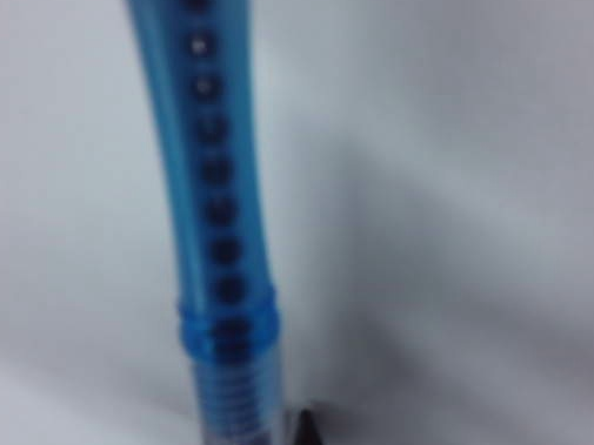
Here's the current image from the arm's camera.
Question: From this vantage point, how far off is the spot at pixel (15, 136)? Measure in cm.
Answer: The depth is 9.3 cm.

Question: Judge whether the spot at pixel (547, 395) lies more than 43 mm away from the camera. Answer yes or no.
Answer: yes

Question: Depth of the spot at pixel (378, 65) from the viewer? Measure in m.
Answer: Roughly 0.074 m.

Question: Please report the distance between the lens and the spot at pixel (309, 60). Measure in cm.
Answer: 7.6 cm or so.

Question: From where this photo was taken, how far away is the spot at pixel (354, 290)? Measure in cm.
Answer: I'd say 9.3 cm.

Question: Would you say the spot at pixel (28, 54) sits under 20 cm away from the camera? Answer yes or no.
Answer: yes

